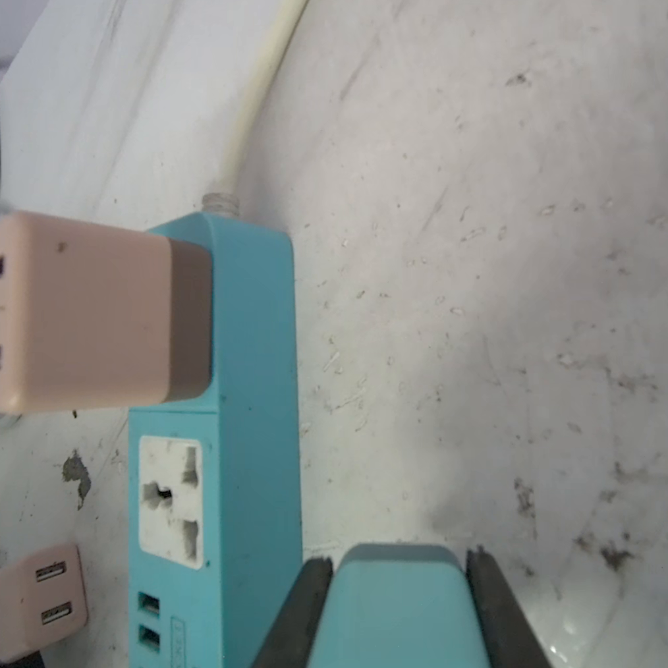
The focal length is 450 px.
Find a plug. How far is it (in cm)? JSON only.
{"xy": [35, 588], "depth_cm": 21.2}
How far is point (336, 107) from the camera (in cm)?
14.7
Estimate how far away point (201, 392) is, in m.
0.126
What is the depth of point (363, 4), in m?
0.142
